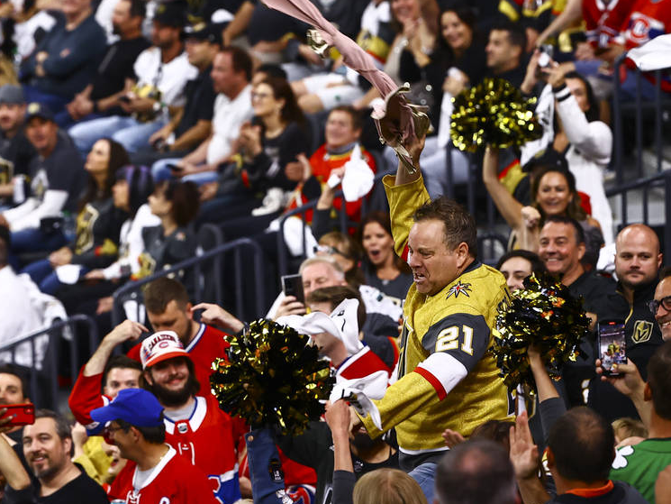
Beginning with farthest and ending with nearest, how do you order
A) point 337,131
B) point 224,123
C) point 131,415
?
point 224,123 > point 337,131 > point 131,415

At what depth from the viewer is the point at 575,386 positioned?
13393mm

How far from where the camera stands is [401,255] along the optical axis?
12452 millimetres

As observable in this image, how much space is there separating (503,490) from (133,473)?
17.2 ft

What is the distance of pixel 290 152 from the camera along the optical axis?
71.4 feet

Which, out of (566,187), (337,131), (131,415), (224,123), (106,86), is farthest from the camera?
(106,86)

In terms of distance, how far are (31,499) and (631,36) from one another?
34.2ft

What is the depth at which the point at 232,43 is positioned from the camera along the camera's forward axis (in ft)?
89.4

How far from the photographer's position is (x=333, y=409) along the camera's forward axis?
34.5ft

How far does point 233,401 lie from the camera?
10.9m

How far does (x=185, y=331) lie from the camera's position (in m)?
15.4

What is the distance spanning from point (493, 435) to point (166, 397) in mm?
3701

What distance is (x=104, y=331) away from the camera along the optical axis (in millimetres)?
21086

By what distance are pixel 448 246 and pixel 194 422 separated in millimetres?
2798

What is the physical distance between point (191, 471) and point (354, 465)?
44.1 inches

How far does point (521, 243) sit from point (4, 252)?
529cm

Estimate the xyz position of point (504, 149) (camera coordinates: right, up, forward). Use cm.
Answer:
(103, 63, 1905)

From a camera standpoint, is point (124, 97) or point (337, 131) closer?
point (337, 131)

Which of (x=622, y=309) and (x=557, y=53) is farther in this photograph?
(x=557, y=53)

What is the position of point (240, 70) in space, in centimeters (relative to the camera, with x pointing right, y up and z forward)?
(-73, 139, 2400)

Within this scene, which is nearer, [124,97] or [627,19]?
[627,19]

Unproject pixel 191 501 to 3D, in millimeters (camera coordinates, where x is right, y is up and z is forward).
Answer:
(-565, -978, 12258)

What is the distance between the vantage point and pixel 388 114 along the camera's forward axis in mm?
11643
